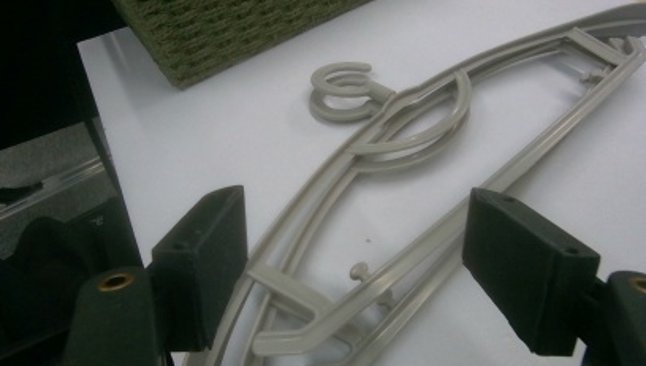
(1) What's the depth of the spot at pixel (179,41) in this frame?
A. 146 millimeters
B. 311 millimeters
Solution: B. 311 millimeters
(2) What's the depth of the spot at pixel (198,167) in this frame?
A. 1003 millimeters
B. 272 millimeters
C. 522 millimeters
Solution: B. 272 millimeters
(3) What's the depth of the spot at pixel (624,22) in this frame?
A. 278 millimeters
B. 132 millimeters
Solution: A. 278 millimeters
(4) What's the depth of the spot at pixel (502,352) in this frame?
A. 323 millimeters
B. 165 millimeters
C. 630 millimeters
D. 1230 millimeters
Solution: B. 165 millimeters
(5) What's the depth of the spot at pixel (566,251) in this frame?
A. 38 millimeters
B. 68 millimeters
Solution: B. 68 millimeters
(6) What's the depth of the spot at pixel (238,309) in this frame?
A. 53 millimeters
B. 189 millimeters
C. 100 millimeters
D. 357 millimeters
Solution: B. 189 millimeters
